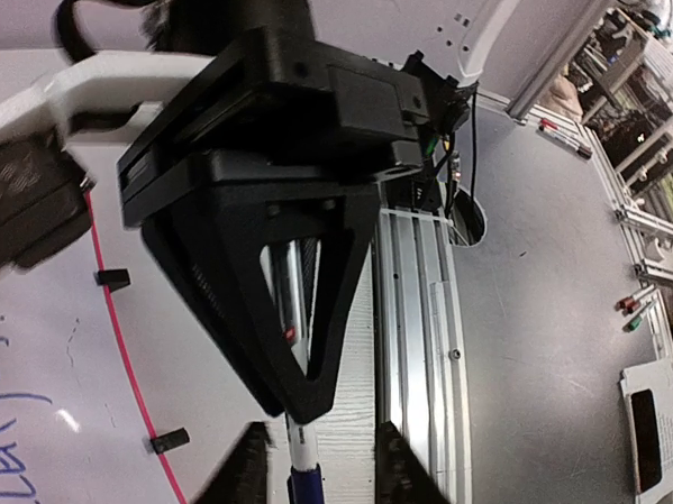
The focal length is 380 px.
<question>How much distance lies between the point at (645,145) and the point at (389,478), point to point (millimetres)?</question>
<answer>1804 millimeters</answer>
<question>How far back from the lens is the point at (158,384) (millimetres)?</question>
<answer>304 millimeters</answer>
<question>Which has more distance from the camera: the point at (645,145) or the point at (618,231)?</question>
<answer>the point at (645,145)</answer>
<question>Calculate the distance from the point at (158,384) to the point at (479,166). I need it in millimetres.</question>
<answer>505 millimeters</answer>
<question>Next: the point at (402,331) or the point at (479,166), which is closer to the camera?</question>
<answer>the point at (402,331)</answer>
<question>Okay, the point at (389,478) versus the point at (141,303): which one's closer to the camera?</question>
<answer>the point at (389,478)</answer>
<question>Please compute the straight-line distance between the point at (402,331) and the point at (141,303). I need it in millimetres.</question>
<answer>263 millimeters</answer>
